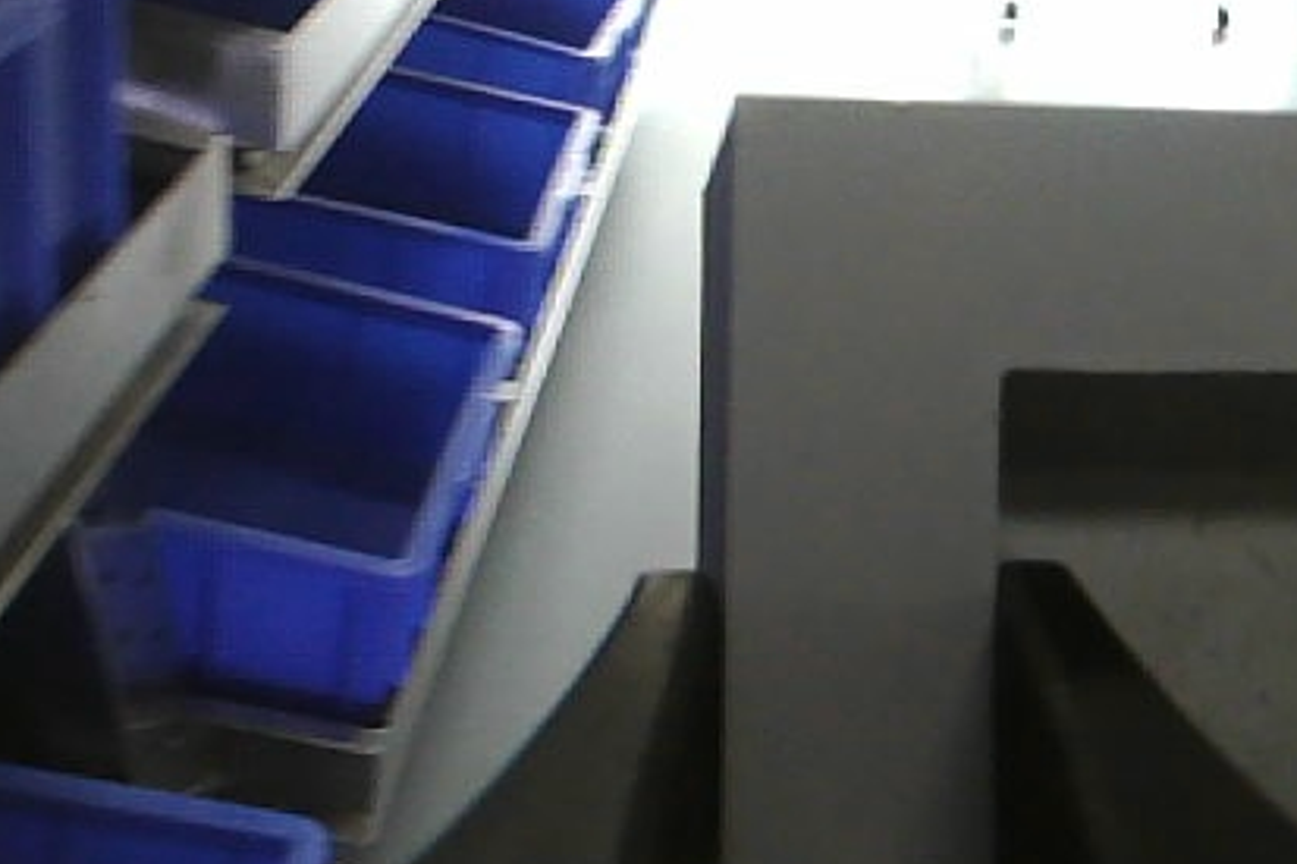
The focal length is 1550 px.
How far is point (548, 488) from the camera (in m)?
1.784
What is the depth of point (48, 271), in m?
0.632
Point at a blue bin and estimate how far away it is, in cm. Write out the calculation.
Position in the image: (299, 381)
Edges: (208, 694), (357, 290)
Span in the image = sqrt((357 - 208)^2 + (694 - 290)^2) = 431 px
True span: about 36.3 cm
Depth = focal length * true span / span in the image = 1550 * 36.3 / 431 = 130.5 cm
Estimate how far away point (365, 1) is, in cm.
102.7
